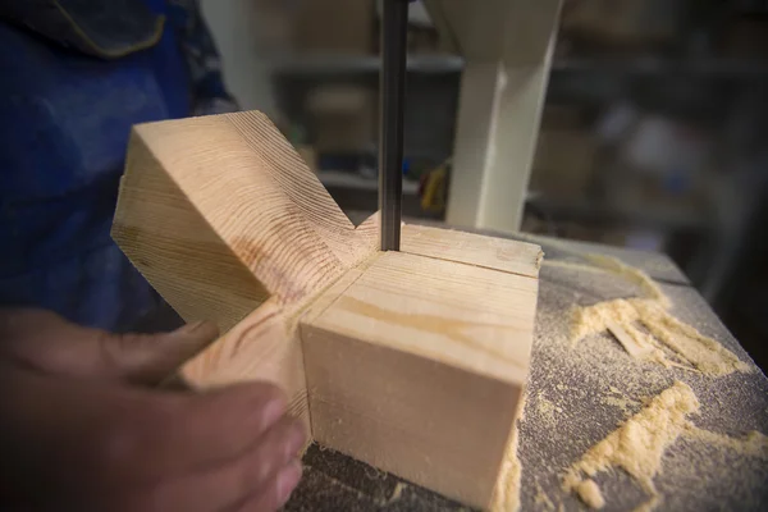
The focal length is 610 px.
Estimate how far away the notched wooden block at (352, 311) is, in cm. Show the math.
Edges: (117, 201), (527, 381)
Physical span ≈ 21.2 cm
Span in pixels = √((527 − 117)² + (381 − 201)²) = 448 px
Distance from the camera = focal length × physical span / span in pixels = 610 × 21.2 / 448 = 28.9 cm
